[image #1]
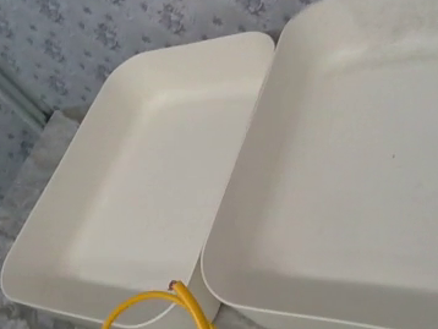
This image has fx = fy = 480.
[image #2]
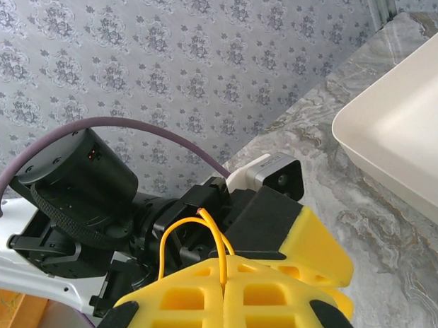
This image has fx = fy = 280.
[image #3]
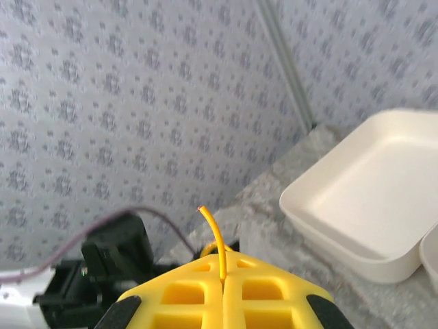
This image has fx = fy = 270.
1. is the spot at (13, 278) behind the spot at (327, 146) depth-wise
no
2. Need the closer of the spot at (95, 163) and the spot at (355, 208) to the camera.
The nearer one is the spot at (355, 208).
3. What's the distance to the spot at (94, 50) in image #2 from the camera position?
Around 20.8 in.
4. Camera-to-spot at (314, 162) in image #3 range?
Approximately 28.4 in.
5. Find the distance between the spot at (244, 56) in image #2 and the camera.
Approximately 24.5 in.
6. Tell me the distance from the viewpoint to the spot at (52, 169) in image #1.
I'd say 29.1 in.
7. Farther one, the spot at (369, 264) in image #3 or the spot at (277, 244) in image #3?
The spot at (277, 244) in image #3, I'd say.
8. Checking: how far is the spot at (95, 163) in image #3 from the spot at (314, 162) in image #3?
roughly 22.1 in
